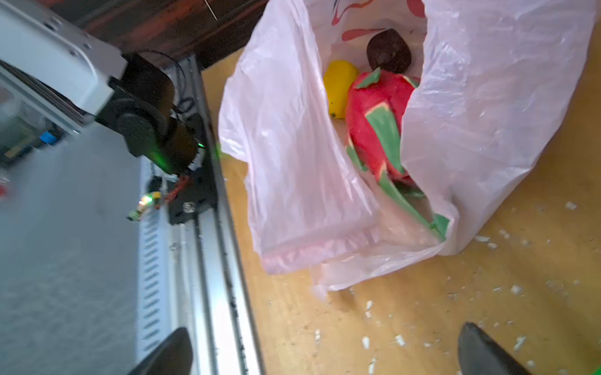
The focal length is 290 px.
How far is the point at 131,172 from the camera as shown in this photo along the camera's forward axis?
20.28 inches

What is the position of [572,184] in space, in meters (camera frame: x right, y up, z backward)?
(0.252, 0.003, -0.250)

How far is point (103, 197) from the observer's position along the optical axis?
1.659 ft

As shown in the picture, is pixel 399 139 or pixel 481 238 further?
pixel 481 238

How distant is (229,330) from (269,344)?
0.159 ft

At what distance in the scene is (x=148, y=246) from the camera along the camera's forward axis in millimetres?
414

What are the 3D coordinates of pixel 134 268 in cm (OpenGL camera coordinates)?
(-21.6, -9.9, -40.3)

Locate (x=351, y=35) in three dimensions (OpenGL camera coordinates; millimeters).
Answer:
(64, 176, -347)

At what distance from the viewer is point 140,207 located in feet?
1.403

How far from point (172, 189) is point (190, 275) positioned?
0.443 feet

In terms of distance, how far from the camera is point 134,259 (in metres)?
0.411

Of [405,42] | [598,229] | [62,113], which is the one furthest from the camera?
[62,113]

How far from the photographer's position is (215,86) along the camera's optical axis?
56.3 cm

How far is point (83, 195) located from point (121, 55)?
0.290 meters

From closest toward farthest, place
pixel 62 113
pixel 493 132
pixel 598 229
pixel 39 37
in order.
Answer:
1. pixel 493 132
2. pixel 598 229
3. pixel 39 37
4. pixel 62 113

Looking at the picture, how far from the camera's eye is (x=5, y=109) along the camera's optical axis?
0.693 metres

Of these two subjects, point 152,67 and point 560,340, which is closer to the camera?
point 560,340

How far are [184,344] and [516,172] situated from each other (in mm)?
201

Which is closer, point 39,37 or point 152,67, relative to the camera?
point 39,37

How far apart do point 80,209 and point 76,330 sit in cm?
20.4

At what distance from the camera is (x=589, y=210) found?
235mm

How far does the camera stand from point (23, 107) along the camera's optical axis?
668 millimetres

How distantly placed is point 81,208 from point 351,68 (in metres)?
0.486
